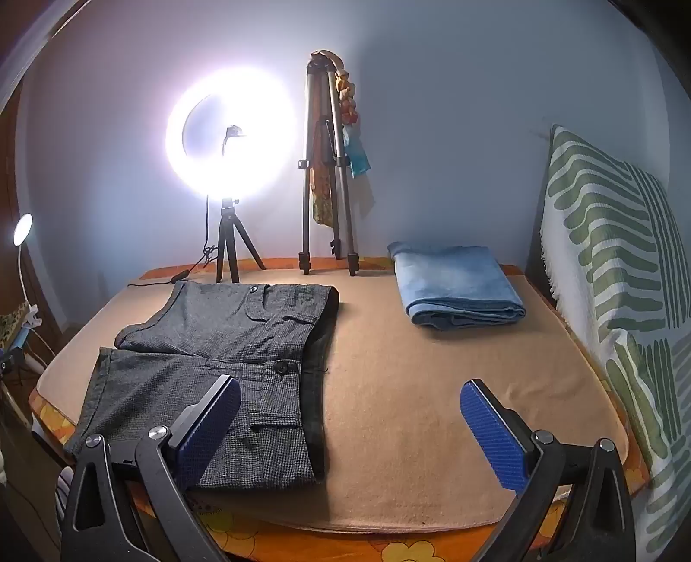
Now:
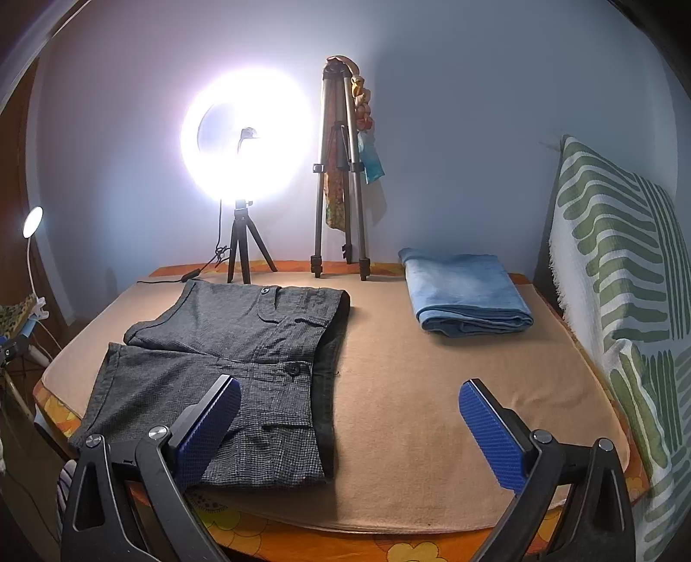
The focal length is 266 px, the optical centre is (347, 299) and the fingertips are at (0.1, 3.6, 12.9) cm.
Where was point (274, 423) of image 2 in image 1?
[263, 424]
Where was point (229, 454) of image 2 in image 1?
[218, 456]
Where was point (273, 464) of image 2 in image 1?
[262, 465]
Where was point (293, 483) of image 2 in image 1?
[284, 484]
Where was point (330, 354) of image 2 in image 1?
[319, 351]
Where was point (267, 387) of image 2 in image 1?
[255, 386]
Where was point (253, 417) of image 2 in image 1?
[242, 417]
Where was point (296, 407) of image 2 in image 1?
[285, 406]
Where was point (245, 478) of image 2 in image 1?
[235, 479]
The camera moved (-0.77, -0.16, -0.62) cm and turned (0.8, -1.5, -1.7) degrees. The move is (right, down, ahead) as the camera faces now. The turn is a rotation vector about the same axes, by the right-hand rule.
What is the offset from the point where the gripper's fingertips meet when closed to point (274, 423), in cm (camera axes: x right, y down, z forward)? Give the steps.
In image 1: (263, 424)
Lens distortion: too large to triangulate
Depth by eye ≈ 26.1 cm
Right of the camera ≈ -8.0 cm
Down from the camera ≈ 13.6 cm
From the fingertips = (right, down, depth) - fingertips = (-8.0, 13.6, 26.1) - (0.1, 3.6, 12.9) = (-8.1, 10.0, 13.2) cm
Between the fingers? no
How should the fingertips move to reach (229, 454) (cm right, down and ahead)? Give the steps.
In image 1: (218, 456)
Lens distortion: too large to triangulate
Depth by eye ≈ 22.6 cm
Right of the camera ≈ -12.6 cm
Down from the camera ≈ 16.4 cm
From the fingertips = (right, down, depth) - fingertips = (-12.6, 16.4, 22.6) - (0.1, 3.6, 12.9) = (-12.7, 12.8, 9.7) cm
Between the fingers? no
